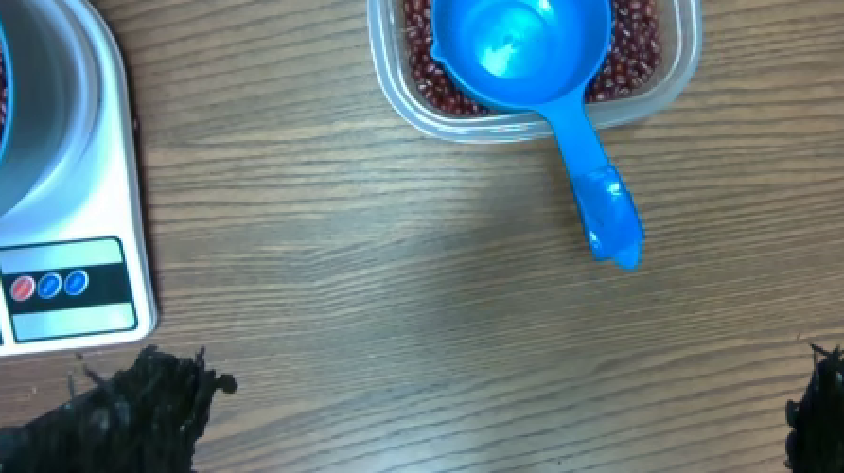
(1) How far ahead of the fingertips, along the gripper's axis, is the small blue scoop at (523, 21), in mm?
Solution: 268 mm.
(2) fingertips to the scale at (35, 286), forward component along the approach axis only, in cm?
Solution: 20.5 cm.
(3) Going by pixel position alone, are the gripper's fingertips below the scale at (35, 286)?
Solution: Yes.
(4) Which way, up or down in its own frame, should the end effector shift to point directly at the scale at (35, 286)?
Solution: Down.
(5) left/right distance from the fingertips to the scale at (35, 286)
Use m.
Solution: Left by 0.263 m.
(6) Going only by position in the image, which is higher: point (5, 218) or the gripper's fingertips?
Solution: Point (5, 218).
